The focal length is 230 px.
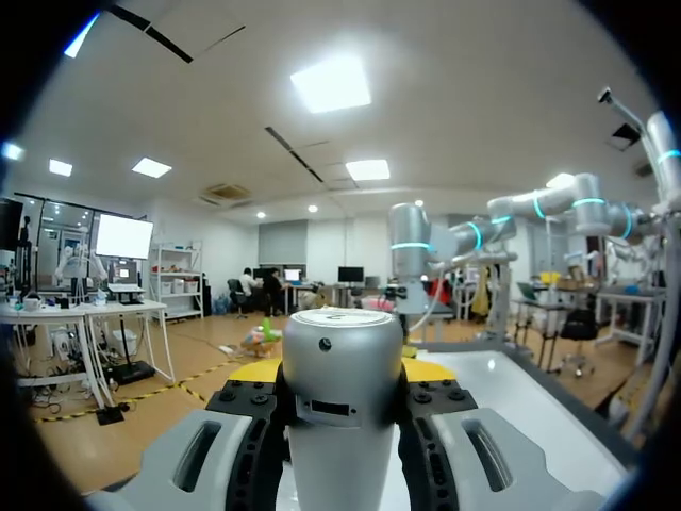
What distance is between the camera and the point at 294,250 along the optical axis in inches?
226.35

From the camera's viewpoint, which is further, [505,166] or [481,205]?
[481,205]

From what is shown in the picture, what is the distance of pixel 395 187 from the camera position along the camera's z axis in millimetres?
3933

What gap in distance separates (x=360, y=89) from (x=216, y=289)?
5155 mm

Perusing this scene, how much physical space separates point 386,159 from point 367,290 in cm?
300.3

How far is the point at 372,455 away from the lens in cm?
7.0

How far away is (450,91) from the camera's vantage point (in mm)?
1461

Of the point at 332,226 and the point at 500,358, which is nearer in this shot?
the point at 500,358

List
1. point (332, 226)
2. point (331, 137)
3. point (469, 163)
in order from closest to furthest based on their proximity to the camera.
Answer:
1. point (331, 137)
2. point (469, 163)
3. point (332, 226)

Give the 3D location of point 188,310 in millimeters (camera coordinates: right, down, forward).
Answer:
(-3440, 1033, 4008)

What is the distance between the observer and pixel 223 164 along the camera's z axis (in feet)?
9.136

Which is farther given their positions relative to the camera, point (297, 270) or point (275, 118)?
point (297, 270)

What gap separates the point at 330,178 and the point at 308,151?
921mm

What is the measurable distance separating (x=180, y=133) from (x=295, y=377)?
3028mm

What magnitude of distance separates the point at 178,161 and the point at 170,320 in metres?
2.989

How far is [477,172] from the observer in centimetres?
302.7

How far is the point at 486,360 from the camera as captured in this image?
53.3 centimetres

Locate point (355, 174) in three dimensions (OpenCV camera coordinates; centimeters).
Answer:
(16.3, -142.4, 340.8)

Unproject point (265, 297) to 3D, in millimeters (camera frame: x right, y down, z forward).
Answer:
(-1962, 840, 5241)

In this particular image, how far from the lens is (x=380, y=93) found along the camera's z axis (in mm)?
1642

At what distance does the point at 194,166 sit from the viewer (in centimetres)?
264.3

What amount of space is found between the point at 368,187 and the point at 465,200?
2109mm

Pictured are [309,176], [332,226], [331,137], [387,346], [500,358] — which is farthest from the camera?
[332,226]
